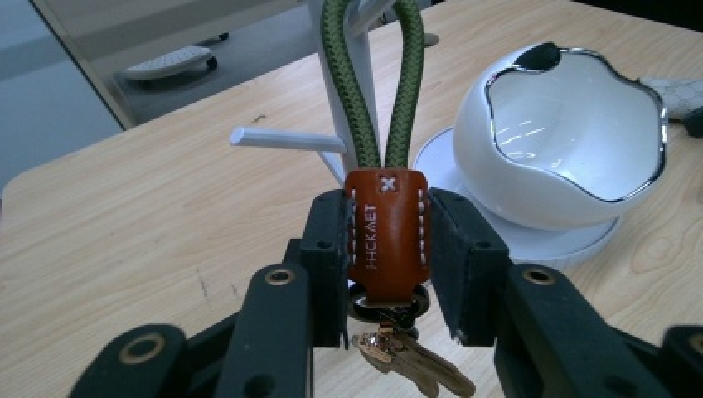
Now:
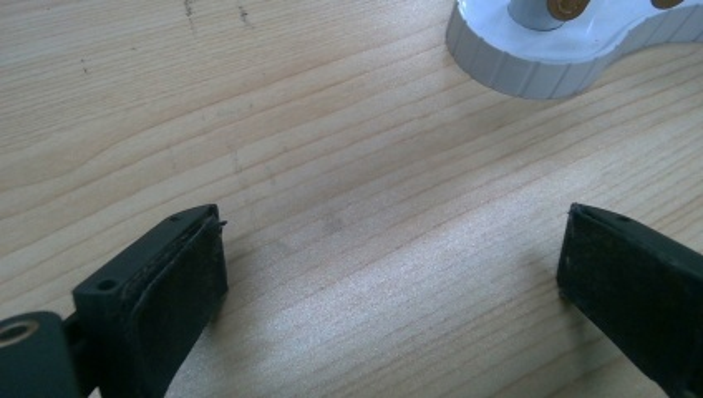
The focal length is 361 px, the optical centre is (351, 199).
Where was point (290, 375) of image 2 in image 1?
out of view
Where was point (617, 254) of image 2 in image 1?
on the gripper
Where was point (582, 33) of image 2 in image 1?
hidden
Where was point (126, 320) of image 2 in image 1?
on the gripper
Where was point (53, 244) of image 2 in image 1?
out of view
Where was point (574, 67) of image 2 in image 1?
hidden
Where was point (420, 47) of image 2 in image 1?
hidden
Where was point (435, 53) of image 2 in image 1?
hidden
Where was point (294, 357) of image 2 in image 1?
out of view
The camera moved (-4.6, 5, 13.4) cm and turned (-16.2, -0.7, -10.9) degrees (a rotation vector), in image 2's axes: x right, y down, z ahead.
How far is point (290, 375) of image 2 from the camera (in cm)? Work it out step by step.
In image 1: out of view, so can't triangulate
Depth ≈ 8.8 cm
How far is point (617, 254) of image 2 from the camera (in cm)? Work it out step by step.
In image 1: it moves with the camera, so can't triangulate
Depth ≈ 7.0 cm
